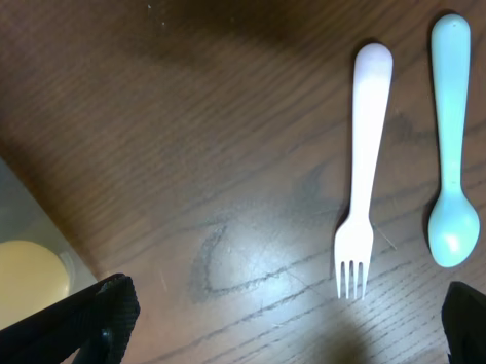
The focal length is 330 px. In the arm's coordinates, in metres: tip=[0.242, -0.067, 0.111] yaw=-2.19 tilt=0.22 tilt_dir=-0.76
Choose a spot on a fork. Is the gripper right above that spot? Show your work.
Fork: pixel (373, 65)
Where the gripper would land: (279, 198)
Error right in the image ≈ 0.053 m
Error up in the image ≈ 0.081 m
Image right, in the arm's axes = (cos(yaw), sin(yaw)) = (cos(-2.19), sin(-2.19)) = (-0.580, -0.814)
Image up, in the arm's axes = (-sin(yaw), cos(yaw)) = (0.814, -0.580)
Move = error right × image right + error up × image up = 0.053 × (-0.580, -0.814) + 0.081 × (0.814, -0.580) = (0.035, -0.090) m
New position = tip + move = (0.242, -0.067) + (0.035, -0.090) = (0.277, -0.157) m
Length of the move = √(0.035² + (-0.090)²) = 0.097 m
Lined up (within 0.02 m)? 0.097 ≥ 0.02, so no
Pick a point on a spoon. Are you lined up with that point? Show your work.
Spoon: pixel (453, 219)
Where the gripper would land: (279, 198)
Error right in the image ≈ 0.111 m
Error up in the image ≈ -0.012 m
Image right, in the arm's axes = (cos(yaw), sin(yaw)) = (cos(-2.19), sin(-2.19)) = (-0.580, -0.814)
Image up, in the arm's axes = (-sin(yaw), cos(yaw)) = (0.814, -0.580)
Move = error right × image right + error up × image up = 0.111 × (-0.580, -0.814) + (-0.012) × (0.814, -0.580) = (-0.074, -0.083) m
New position = tip + move = (0.242, -0.067) + (-0.074, -0.083) = (0.168, -0.150) m
Length of the move = √((-0.074)² + (-0.083)²) = 0.111 m
Lined up (within 0.02 m)? 0.111 ≥ 0.02, so no
